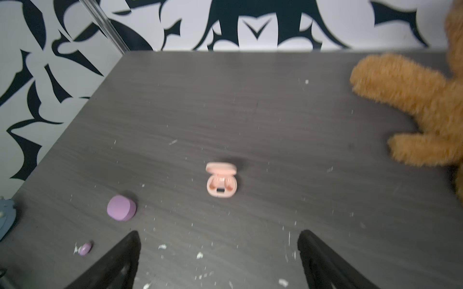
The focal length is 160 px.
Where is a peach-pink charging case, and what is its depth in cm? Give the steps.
Position in the image: (222, 181)
Edge pixels: (221, 162), (221, 197)
Size in pixels = 197 - 162 = 35 px
Physical size: about 6.3 cm
Distance = focal length * physical size / size in pixels = 160 * 6.3 / 35 = 28.8 cm
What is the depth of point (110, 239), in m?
0.34
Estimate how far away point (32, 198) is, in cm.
44.4
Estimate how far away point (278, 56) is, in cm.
46.5
